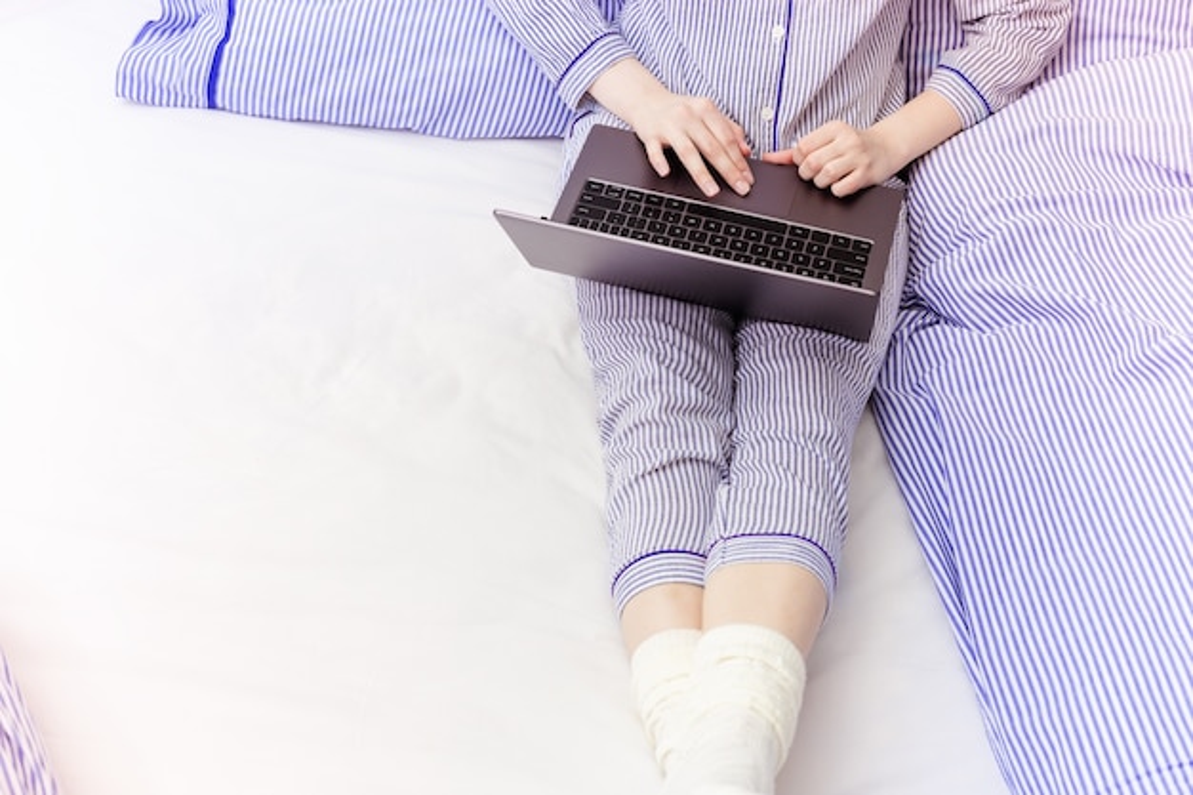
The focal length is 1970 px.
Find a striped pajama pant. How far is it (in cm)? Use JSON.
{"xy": [723, 433], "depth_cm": 181.4}
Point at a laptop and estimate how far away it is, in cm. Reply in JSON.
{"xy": [715, 237], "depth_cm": 183.9}
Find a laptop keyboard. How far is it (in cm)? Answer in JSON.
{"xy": [721, 233], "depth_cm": 184.4}
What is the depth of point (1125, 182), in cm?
194.4
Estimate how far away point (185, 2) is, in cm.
227.9
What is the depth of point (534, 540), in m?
1.771
